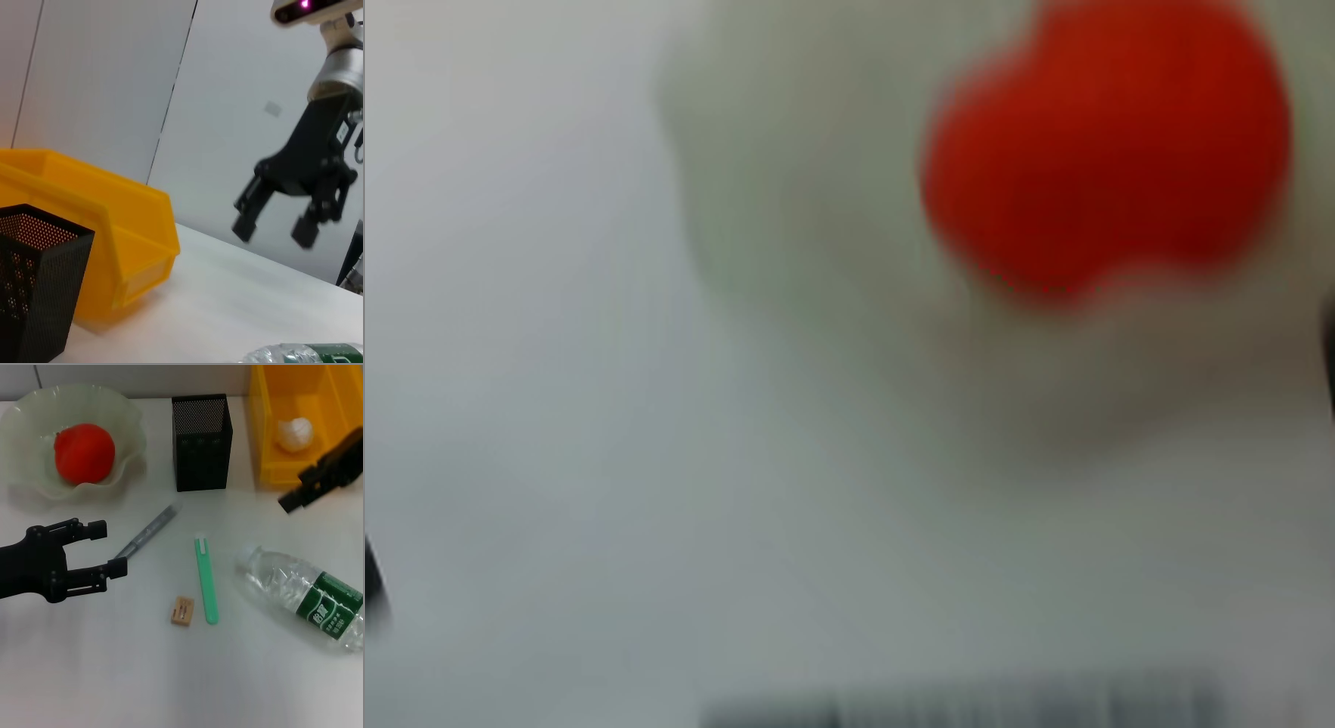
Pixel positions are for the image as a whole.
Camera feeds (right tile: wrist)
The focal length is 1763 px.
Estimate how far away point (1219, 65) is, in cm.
40.1
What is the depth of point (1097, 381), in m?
0.440
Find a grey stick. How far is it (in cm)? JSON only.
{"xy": [968, 723], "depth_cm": 40.0}
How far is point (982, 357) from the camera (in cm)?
45.6
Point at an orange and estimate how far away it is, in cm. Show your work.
Pixel: (1111, 130)
Edge pixels: (923, 178), (1285, 92)
Apparent size = √((1285 - 923)² + (178 - 92)²) = 372 px
Real size ≈ 8.5 cm
Depth = focal length × real size / apparent size = 1763 × 8.5 / 372 = 40.3 cm
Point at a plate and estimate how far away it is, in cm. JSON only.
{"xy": [801, 156], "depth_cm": 47.3}
